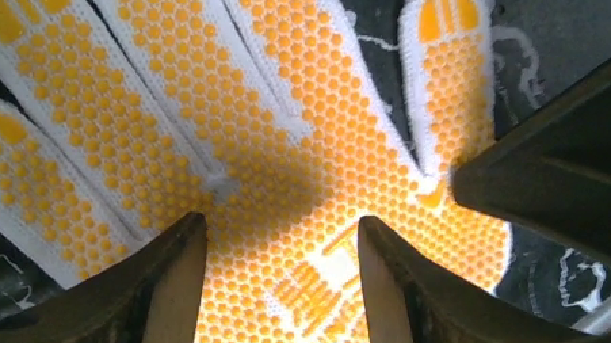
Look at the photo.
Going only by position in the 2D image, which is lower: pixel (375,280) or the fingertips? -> pixel (375,280)
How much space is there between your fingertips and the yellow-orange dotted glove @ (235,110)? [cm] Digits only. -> 3
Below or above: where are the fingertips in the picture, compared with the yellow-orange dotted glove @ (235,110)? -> below
